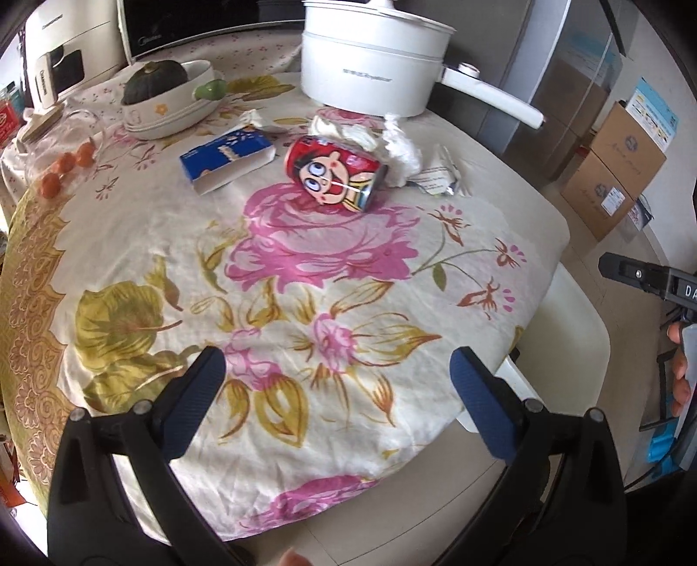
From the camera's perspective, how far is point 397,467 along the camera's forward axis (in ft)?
0.50

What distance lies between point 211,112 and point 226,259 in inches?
11.24

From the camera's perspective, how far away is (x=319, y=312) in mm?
192

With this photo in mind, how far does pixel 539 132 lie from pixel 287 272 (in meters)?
0.64

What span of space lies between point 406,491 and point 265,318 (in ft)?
1.44

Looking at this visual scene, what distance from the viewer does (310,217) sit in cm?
23.3

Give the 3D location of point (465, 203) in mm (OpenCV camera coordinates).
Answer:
(146, -81, 271)

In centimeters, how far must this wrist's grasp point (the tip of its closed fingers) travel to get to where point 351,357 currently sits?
5.1

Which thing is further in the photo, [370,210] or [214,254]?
[370,210]

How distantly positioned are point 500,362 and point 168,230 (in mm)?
314

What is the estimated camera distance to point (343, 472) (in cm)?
14.0

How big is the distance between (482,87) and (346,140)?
0.29 metres

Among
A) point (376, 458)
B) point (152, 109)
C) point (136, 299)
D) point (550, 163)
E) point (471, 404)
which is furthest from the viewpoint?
point (550, 163)

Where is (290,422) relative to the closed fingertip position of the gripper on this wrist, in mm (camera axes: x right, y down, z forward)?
(-29, 60, 21)

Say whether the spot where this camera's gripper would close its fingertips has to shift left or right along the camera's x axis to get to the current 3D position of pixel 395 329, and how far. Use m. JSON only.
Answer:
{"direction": "right", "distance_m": 0.042}

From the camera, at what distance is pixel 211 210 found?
23.2cm

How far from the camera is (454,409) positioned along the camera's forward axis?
15.8 cm

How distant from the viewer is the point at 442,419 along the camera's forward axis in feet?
0.51

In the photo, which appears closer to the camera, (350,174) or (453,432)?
(350,174)

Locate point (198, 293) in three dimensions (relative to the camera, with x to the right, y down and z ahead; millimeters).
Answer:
(-107, 15, 189)

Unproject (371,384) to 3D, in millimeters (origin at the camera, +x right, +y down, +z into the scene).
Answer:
(23, 73, 167)

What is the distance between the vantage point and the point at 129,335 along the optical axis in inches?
6.33

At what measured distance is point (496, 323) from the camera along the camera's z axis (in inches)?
7.64

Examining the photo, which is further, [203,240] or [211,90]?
[211,90]

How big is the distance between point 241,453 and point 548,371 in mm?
520

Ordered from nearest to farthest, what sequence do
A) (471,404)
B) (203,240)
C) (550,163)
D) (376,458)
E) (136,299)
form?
(471,404) < (376,458) < (136,299) < (203,240) < (550,163)

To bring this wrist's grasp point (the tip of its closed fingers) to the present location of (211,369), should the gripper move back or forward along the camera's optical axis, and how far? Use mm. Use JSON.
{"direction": "back", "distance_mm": 39}
